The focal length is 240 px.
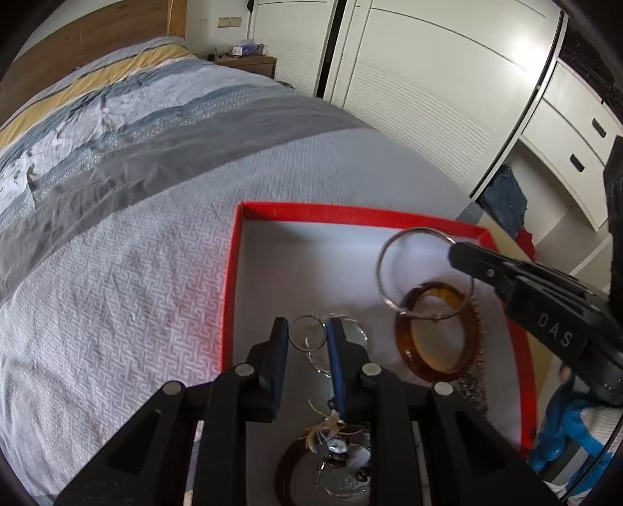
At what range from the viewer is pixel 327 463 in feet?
0.31

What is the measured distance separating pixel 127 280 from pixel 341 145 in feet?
0.85

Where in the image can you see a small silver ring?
(310,338)

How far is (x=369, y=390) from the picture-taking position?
0.07m

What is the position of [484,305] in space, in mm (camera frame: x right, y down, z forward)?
(156, 39, 168)

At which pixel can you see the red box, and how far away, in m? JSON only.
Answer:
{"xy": [343, 212], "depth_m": 0.146}

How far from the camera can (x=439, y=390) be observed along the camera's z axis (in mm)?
63

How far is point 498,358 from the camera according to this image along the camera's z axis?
144mm

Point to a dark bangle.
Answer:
[288,463]

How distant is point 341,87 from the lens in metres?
0.95

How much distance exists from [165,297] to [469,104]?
3.244ft

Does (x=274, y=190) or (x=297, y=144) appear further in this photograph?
(x=297, y=144)

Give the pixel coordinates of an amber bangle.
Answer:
(436, 335)

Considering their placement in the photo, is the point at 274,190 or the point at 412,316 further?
the point at 274,190

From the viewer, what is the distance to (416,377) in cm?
13.1

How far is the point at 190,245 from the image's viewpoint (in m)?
0.15

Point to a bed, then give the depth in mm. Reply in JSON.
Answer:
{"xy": [164, 249], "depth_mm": 146}

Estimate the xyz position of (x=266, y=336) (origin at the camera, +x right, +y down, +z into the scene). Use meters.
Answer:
(-0.024, 0.042, 0.130)

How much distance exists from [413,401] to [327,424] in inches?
2.38

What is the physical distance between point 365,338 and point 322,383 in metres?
0.04

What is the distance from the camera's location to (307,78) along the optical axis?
103.9cm
